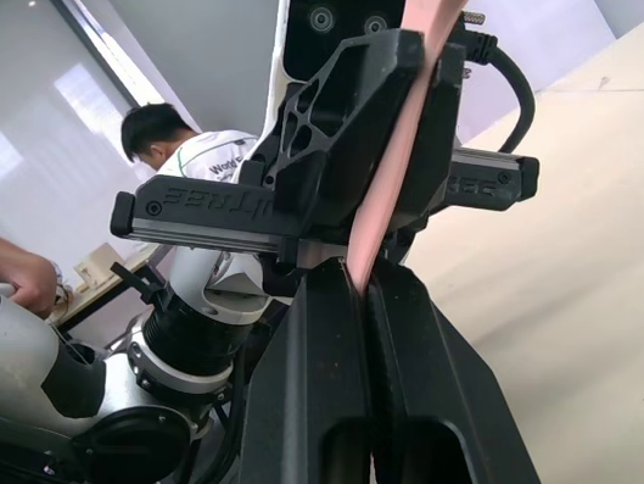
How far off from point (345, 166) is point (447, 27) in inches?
1.07

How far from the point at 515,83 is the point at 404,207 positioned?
101 mm

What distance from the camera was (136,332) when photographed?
0.953ft

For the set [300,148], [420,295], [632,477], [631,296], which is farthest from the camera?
[631,296]

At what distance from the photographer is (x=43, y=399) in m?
0.251

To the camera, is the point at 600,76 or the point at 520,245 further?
the point at 600,76

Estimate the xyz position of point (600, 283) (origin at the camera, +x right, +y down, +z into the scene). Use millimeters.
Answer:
(160, 24, 283)

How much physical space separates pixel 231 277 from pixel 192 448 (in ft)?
0.480

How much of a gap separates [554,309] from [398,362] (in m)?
0.257

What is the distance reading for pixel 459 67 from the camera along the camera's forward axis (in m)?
0.073

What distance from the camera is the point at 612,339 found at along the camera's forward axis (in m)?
0.245

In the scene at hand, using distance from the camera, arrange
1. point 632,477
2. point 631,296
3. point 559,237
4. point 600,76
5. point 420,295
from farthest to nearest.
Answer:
point 600,76 > point 559,237 > point 631,296 > point 632,477 > point 420,295

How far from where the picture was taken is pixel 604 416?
21.4cm

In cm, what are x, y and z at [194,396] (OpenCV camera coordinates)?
(-7.6, 9.2, 28.8)

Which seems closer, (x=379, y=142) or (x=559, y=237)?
(x=379, y=142)

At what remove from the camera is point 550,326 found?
10.93 inches

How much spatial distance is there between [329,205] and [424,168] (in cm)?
2.1

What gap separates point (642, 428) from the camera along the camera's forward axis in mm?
200

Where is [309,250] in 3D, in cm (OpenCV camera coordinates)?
(-0.3, 0.2, 11.6)

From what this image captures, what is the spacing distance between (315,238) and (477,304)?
0.251m

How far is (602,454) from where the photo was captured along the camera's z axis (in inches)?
7.92

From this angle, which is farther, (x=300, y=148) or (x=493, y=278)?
(x=493, y=278)

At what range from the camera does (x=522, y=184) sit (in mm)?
134
